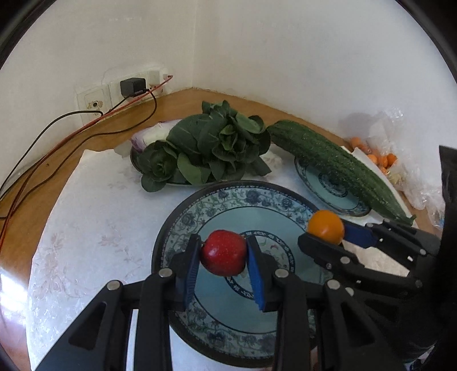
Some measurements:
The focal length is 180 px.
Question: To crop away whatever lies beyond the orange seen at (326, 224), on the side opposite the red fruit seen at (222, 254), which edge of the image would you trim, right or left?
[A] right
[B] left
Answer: A

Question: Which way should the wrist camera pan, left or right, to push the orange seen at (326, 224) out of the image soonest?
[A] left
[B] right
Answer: A

